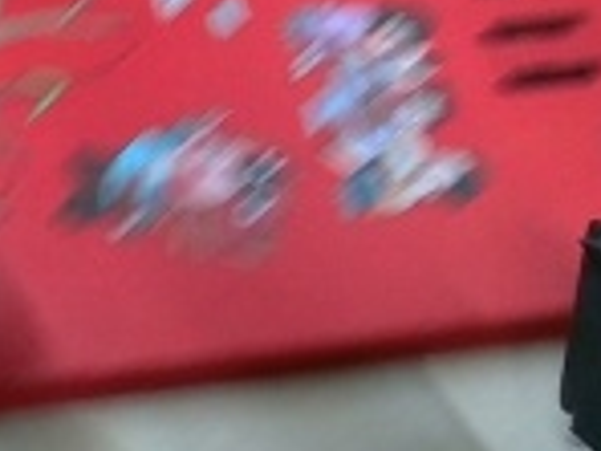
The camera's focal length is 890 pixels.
<question>What's the range from the camera to the surface at [184, 34]? [millimetres] Number only.</question>
<answer>113</answer>
<question>What is the distance between the camera and the surface at [83, 99]? [millimetres] Number only.</question>
<answer>105</answer>
<question>Guess how far the surface at [294, 10] is from the lens. [millimetres] Number only.</question>
<answer>118</answer>
<question>camera to the surface at [46, 412] distance pls
[millimetres] Number only.</question>
<answer>107</answer>
